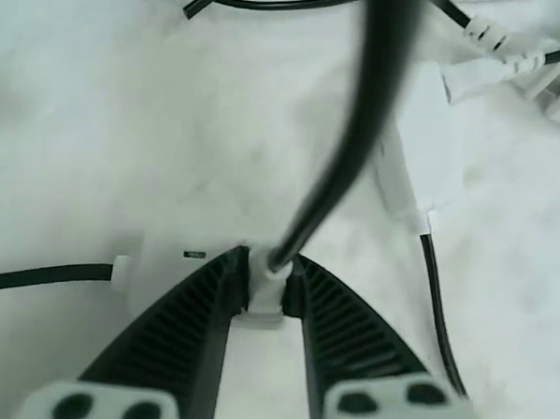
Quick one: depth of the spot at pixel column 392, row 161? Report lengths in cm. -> About 14.6 centimeters from the camera.
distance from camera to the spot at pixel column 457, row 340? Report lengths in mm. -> Around 137 millimeters.
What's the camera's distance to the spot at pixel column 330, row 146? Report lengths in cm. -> Maybe 14.8 centimeters.
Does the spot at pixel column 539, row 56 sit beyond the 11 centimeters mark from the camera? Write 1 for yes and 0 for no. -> 1
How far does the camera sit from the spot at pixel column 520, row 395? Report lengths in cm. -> Around 13.5 centimeters.
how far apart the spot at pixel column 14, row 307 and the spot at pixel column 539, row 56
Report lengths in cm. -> roughly 20.3 centimeters
